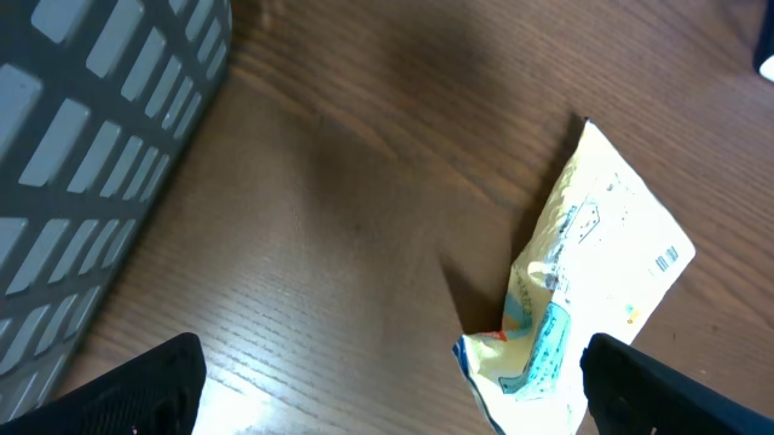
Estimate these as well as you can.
Operator: How far should the end effector advance along its axis to be level with the small barcode? A rough figure will do.
Robot: approx. 16 cm
Operator: Estimate how far the small barcode sits to the left or right of the gripper tips. A rough figure will do.
Robot: right by 19 cm
